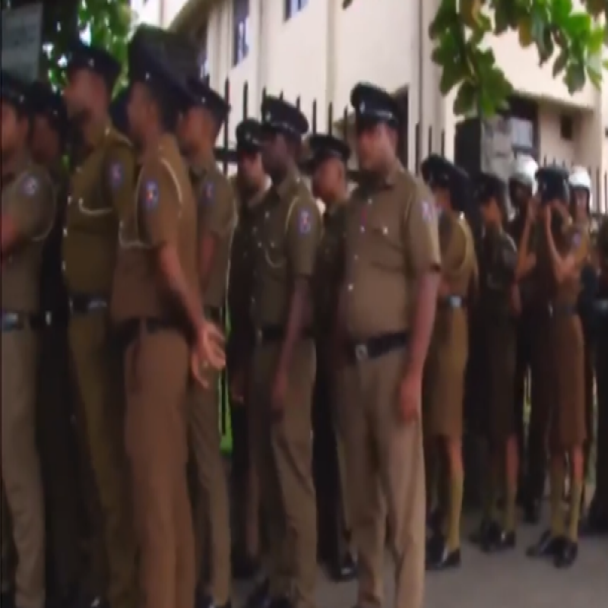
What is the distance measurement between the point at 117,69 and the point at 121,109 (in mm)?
157

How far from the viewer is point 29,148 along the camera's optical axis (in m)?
3.80

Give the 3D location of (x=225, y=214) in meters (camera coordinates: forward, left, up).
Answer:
(4.20, 0.32, 0.36)

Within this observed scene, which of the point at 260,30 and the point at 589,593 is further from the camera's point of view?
the point at 260,30

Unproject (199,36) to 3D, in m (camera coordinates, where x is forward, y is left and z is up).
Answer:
(19.56, 1.95, 5.00)

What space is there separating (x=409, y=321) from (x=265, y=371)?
715 millimetres

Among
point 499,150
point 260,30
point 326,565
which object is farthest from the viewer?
point 260,30

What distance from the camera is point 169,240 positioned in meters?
3.53

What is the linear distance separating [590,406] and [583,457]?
0.60 m

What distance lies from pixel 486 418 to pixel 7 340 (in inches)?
127

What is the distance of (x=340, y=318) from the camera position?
4.28 metres

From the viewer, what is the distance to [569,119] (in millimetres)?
13750

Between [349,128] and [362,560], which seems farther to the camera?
[349,128]

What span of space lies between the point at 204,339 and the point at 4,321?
663 mm

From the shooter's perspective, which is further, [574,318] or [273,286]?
[574,318]

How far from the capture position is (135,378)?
11.8 ft

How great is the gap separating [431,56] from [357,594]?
3.00m

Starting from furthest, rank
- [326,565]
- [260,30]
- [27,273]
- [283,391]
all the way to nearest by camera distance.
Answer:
[260,30]
[326,565]
[283,391]
[27,273]

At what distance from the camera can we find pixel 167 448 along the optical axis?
3.62m

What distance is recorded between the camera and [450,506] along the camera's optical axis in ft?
17.5

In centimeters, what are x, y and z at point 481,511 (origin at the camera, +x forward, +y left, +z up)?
(656, -111, -130)

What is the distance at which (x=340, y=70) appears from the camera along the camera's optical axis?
13.8 meters

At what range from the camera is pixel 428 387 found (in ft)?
17.4
